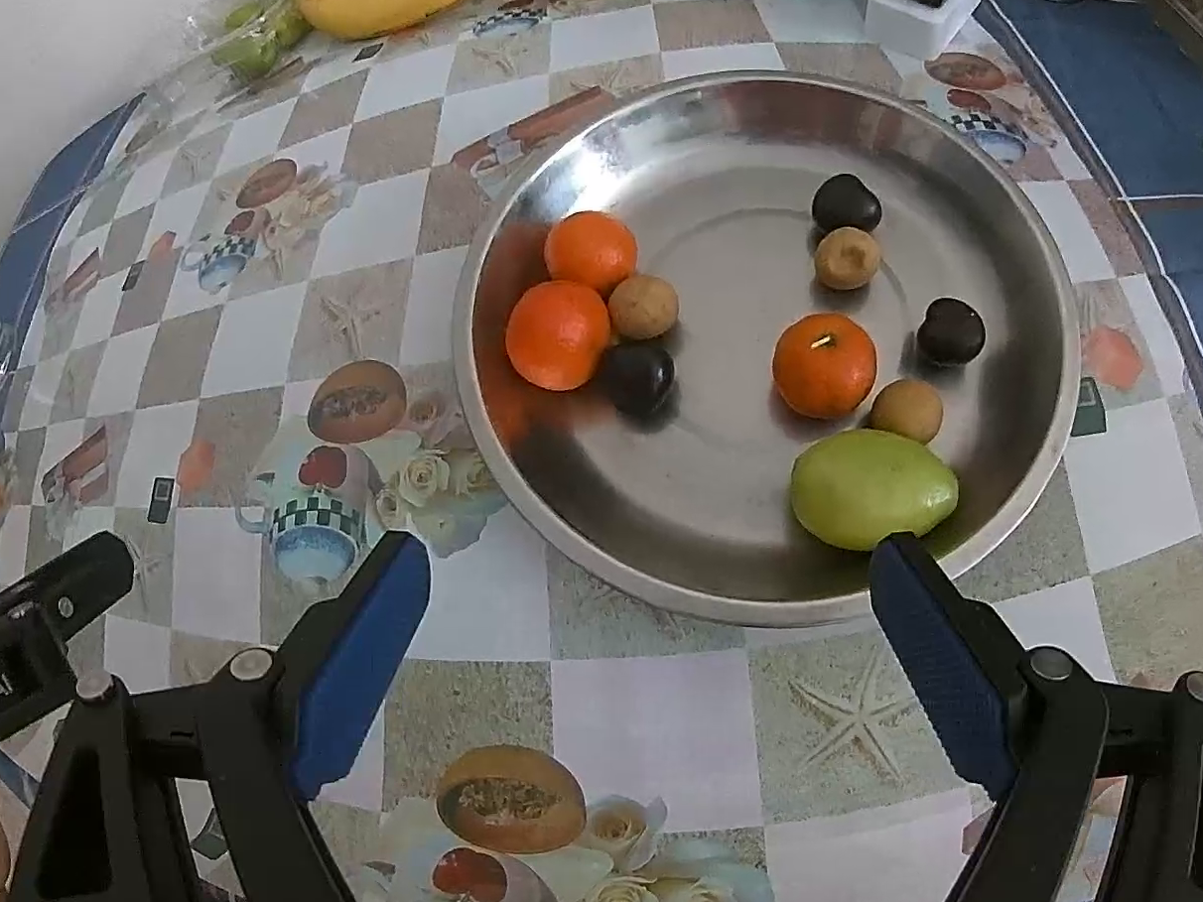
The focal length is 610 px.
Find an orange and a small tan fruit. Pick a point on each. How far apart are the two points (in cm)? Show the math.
Orange: at (822, 365), depth ≈ 19.6 cm
Small tan fruit: at (849, 258), depth ≈ 22.4 cm
Offset across the image ≈ 4.6 cm
Depth offset = 22.4 − 19.6 = 2.8 cm
Total distance = √(offset across the image² + depth offset²) = √(4.6² + 2.8²) = 5.4 cm
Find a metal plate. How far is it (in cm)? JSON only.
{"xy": [678, 513], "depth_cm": 21.0}
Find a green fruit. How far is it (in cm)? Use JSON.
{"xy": [860, 486], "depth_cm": 17.4}
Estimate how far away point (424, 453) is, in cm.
23.5
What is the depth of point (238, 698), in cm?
6.0
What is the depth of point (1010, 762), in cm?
5.4
